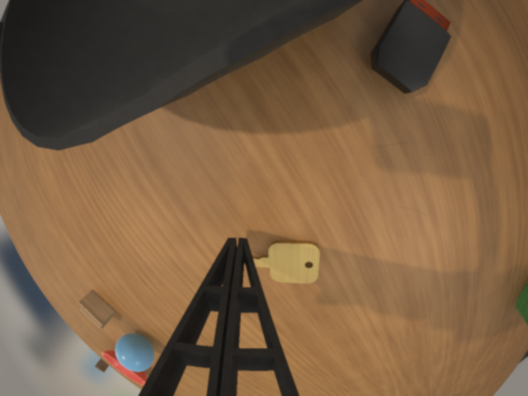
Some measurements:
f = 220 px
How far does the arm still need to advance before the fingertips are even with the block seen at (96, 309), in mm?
about 15 millimetres
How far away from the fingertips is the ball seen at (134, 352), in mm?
about 174 millimetres
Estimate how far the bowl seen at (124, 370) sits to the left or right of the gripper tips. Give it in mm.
left by 226 millimetres
